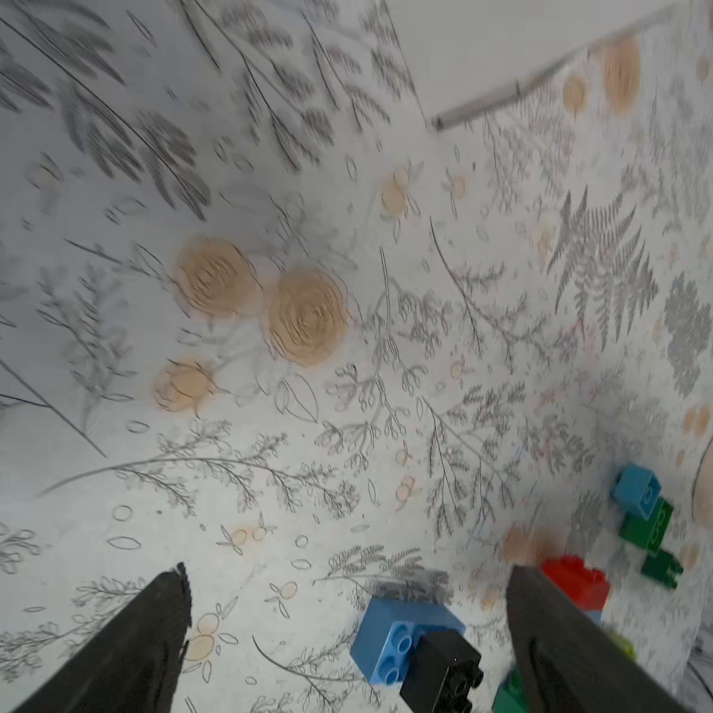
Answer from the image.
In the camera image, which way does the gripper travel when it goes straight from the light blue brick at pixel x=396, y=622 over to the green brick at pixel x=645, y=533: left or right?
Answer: right
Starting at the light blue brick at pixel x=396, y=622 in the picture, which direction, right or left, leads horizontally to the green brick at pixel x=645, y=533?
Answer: right
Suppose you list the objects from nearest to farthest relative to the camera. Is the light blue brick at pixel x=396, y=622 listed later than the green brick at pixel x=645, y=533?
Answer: no
